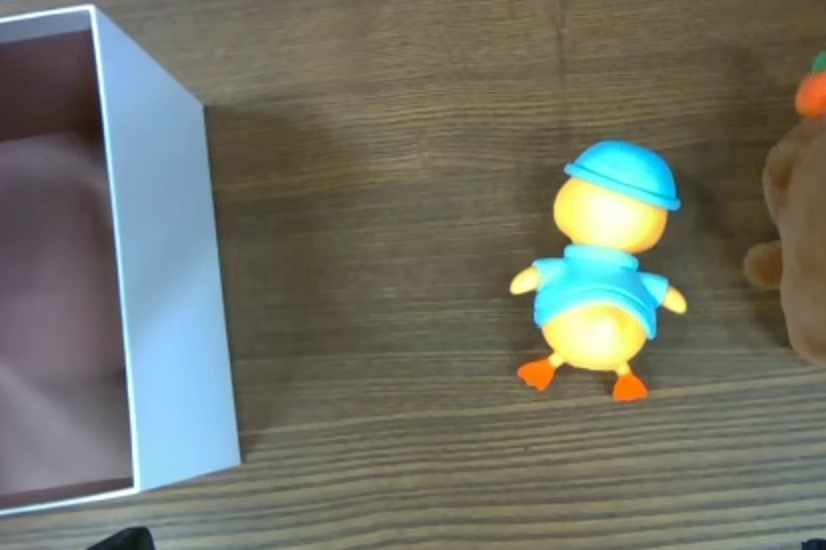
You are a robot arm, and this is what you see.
The blue cap: how long? Report lengths in millimeters. A rough figure will do. 43 millimeters
Depth estimate for the blue cap, please. Report lengths in millimeters. A rough figure will do. 281 millimeters
